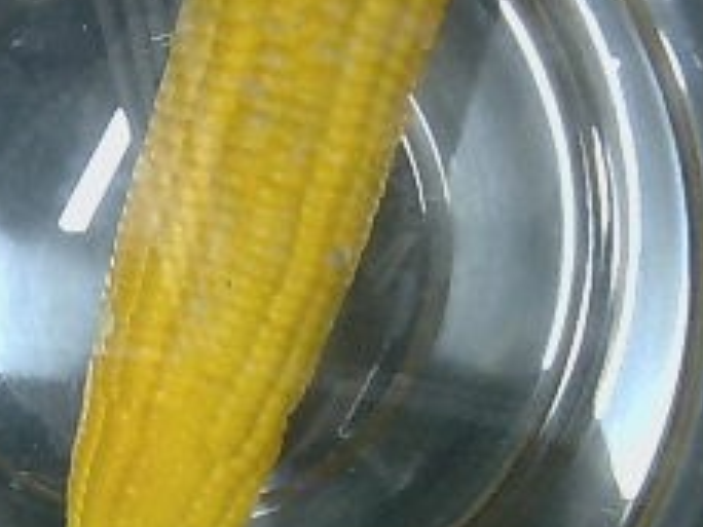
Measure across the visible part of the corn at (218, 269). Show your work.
True size ~ 4.7 cm
Opposite edges: (118, 243), (344, 303)
Size in pixels = sqrt((344 - 118)**2 + (303 - 243)**2) = 234 px
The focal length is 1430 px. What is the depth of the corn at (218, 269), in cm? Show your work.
Distance = focal length * true size / size in pixels = 1430 * 4.7 / 234 = 28.7 cm
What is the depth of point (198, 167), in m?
0.274
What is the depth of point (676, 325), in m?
0.265
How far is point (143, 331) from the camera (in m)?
0.285
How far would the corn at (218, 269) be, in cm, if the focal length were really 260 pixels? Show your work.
Distance = focal length * true size / size in pixels = 260 * 4.7 / 234 = 5.2 cm
